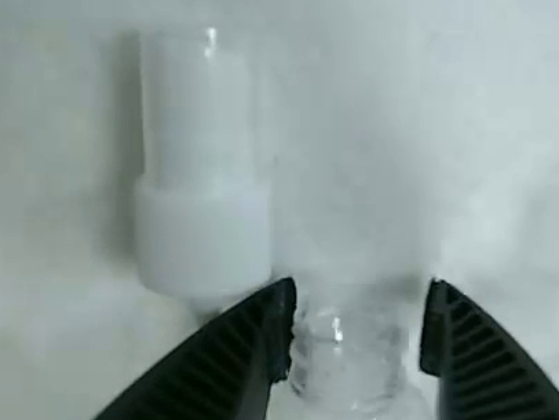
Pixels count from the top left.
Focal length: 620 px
### What's the camera's distance to the spot at (530, 200)? Use a full sentence.
The camera's distance to the spot at (530, 200) comes out to 12.9 centimeters.

### In this image, which is closer: the spot at (499, 387) or the spot at (558, 22)? Use a full sentence.
Of the spot at (499, 387) and the spot at (558, 22), the shallower in depth is the spot at (499, 387).

### How far apart are the spot at (197, 320) and the spot at (497, 3) in real space, point to point? Use a full sentence.
A string stretched from the spot at (197, 320) to the spot at (497, 3) would measure 8.9 centimeters.

### Are the camera and the spot at (393, 269) more than 31 centimeters apart? (Y/N)
N

